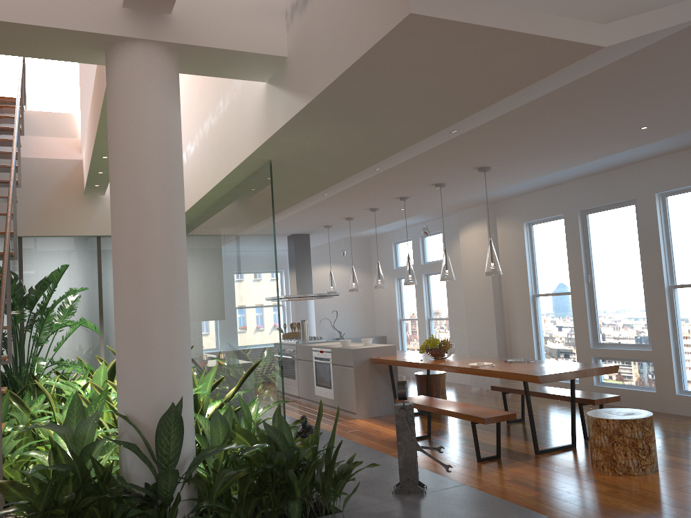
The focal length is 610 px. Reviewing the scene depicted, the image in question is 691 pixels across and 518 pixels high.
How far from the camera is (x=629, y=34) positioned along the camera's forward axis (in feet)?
7.95

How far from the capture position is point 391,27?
6.89 ft

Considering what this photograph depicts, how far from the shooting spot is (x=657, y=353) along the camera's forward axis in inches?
258

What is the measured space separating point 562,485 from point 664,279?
3188 millimetres

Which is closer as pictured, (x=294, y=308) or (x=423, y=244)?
(x=423, y=244)

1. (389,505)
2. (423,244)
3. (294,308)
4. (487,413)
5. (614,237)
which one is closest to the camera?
(389,505)

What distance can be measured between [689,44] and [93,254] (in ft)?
19.0

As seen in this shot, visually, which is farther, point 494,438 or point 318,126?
point 494,438

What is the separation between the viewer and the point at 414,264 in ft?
36.0

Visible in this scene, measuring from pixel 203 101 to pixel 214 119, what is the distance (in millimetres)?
419

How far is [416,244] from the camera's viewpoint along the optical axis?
10.9m

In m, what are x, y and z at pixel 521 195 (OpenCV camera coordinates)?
(2.41, -0.87, 8.41)

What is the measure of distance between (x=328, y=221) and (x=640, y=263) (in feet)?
12.8

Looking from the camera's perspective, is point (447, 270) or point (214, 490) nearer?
point (214, 490)

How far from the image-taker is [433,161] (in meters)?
5.22

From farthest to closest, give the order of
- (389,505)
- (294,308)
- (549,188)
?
1. (294,308)
2. (549,188)
3. (389,505)

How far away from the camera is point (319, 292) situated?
469 inches

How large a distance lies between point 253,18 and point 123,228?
119 cm

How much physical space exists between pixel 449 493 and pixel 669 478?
84.4 inches

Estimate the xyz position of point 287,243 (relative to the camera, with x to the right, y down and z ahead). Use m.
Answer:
(-1.02, -0.27, 10.82)

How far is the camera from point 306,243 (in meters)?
9.61

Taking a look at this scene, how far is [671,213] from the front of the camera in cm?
650

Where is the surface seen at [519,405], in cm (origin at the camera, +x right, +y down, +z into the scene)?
(213, 180, 748)
